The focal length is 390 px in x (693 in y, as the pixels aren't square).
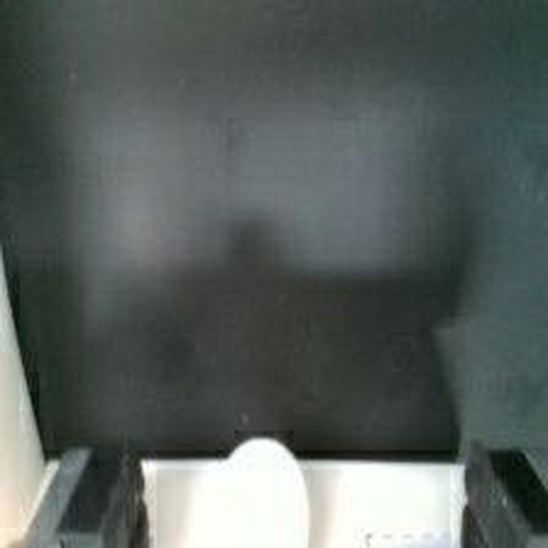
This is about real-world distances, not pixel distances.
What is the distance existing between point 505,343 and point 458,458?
0.067 ft

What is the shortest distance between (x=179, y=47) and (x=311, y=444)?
2.55 inches

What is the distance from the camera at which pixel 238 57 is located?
0.253ft

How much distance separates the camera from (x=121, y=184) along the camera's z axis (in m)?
0.084

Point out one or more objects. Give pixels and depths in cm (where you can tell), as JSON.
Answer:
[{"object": "black table", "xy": [270, 221], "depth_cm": 8.7}, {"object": "white strip", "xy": [13, 368]}]

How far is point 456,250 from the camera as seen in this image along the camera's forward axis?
91 mm

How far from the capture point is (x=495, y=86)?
0.081 meters

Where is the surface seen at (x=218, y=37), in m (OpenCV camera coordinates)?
(-0.012, -0.026, 0.076)

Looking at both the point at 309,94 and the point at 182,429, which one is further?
the point at 182,429

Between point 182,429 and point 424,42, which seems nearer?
point 424,42

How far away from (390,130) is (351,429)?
47mm

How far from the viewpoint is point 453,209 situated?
0.088 meters

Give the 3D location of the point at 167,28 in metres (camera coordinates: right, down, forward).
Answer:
(-0.021, -0.026, 0.075)

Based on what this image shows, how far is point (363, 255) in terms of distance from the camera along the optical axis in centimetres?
9.1

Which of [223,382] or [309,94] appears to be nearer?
[309,94]

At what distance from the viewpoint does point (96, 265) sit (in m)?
0.089

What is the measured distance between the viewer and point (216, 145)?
8.2 centimetres

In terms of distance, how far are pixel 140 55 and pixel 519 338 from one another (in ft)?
0.321
